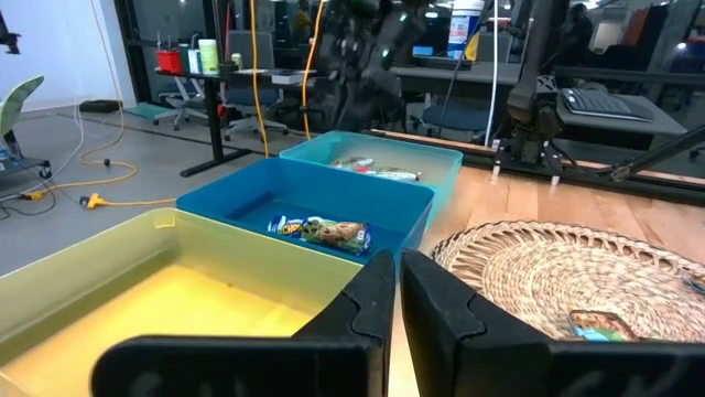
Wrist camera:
camera-to-spot at [43, 128] distance (meters): 3.80
the spot at [434, 277] camera range (meters): 0.08
camera-to-spot at [91, 234] distance (meters): 2.01
